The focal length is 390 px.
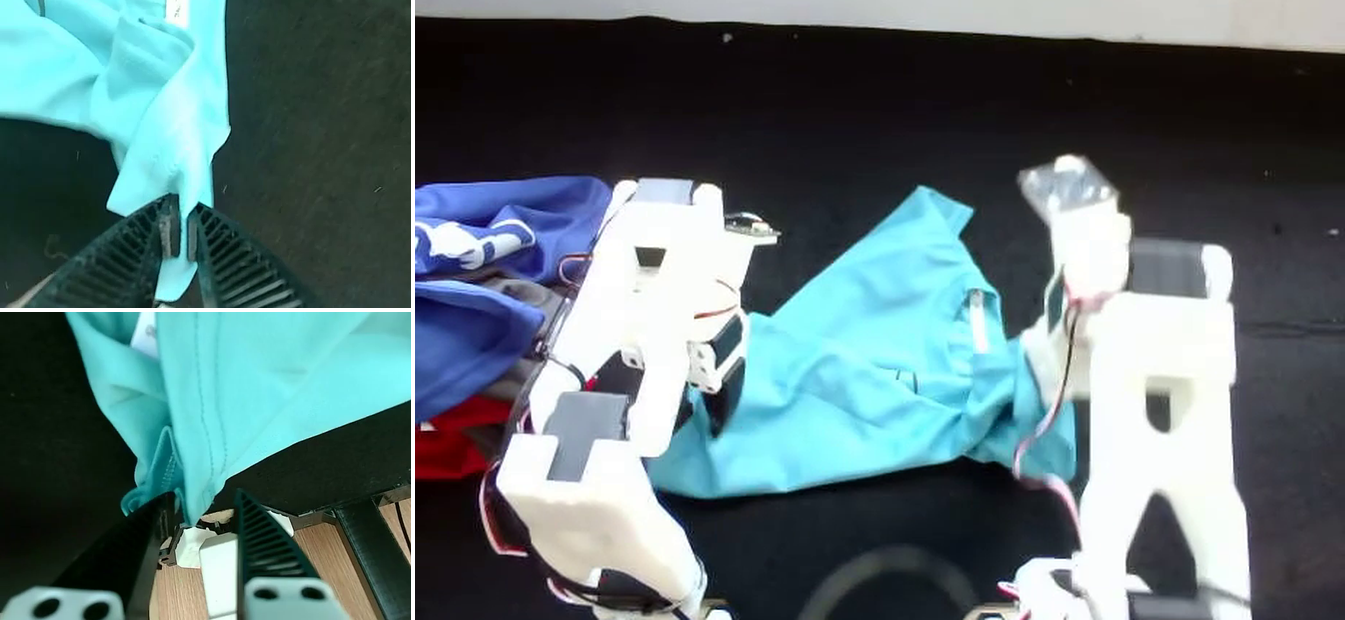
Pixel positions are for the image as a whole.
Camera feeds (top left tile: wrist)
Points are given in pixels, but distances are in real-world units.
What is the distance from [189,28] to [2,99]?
9.2 centimetres

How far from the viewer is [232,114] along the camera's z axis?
205mm

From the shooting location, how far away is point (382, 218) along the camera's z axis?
0.738ft

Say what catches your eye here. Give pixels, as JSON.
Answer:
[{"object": "teal fabric", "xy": [166, 160]}]

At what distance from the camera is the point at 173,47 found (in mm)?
166

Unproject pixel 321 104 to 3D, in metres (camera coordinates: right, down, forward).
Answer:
(0.059, -0.025, 0.202)

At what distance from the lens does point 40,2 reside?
0.172m

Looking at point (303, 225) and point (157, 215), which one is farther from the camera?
point (303, 225)

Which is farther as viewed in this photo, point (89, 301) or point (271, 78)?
point (271, 78)

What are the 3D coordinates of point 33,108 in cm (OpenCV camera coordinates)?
(-7.9, -2.1, 18.2)

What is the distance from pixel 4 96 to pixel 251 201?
5.36 inches

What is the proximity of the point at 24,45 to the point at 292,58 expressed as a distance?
0.124 m

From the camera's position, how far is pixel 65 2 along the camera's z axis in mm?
170

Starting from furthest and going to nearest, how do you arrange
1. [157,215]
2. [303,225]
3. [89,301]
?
[303,225]
[157,215]
[89,301]

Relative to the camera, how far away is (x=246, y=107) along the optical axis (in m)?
0.203

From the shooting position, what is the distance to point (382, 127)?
0.205m

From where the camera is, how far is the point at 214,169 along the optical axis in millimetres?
217
